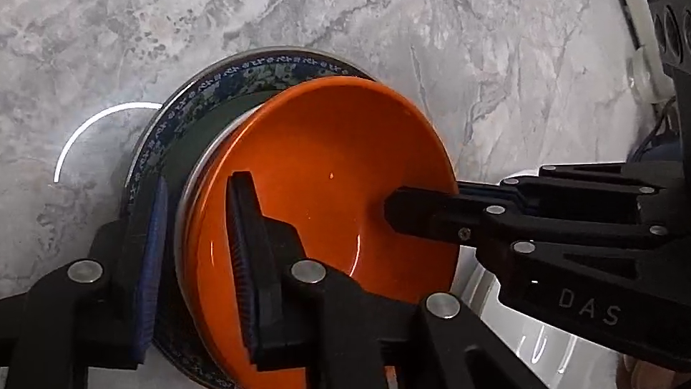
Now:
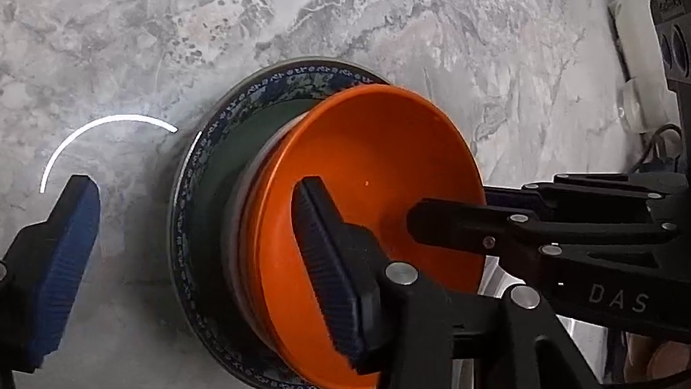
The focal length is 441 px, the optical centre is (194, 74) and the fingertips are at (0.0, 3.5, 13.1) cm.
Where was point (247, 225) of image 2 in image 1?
[190, 223]
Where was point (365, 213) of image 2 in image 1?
[333, 204]
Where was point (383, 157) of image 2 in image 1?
[348, 149]
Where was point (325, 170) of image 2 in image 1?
[284, 163]
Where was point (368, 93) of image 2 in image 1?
[322, 86]
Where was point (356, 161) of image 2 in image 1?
[319, 153]
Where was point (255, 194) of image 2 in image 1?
[199, 192]
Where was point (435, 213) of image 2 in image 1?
[414, 201]
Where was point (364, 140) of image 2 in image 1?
[325, 132]
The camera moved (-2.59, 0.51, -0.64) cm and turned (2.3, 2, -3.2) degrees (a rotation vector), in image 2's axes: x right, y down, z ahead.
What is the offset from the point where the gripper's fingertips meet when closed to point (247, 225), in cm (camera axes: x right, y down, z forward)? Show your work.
In image 1: (190, 223)
Lens distortion: small
With the camera's turn undone = (190, 223) rotated by (-2.3, -2, 3.2) degrees = (165, 242)
Shift in x = 165 - 247 = -82 px
Pixels from centre = 165 - 194 = -29 px
Depth = (focal length * move right - pixels from centre * move ahead) / shift = (441 * (-2.59) - (-29) * (-0.64)) / (-82) = (-1142.19 - 18.56) / (-82) = -1160.75 / (-82) = 14.2 cm
Right of the camera ≈ 1.8 cm
Down from the camera ≈ 5.1 cm
From the fingertips = (right, down, depth) - fingertips = (1.8, 5.1, 14.2) - (0.0, 3.5, 13.1) = (1.8, 1.6, 1.1) cm
Is that point where the fingertips would close? maybe
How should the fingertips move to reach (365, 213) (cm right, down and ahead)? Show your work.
In image 1: (333, 204)
Lens distortion: too large to triangulate
Depth by eye ≈ 17.4 cm
Right of the camera ≈ 7.5 cm
Down from the camera ≈ 6.0 cm
From the fingertips = (right, down, depth) - fingertips = (7.5, 6.0, 17.4) - (0.0, 3.5, 13.1) = (7.5, 2.5, 4.3) cm
Is that point where the fingertips would close? no
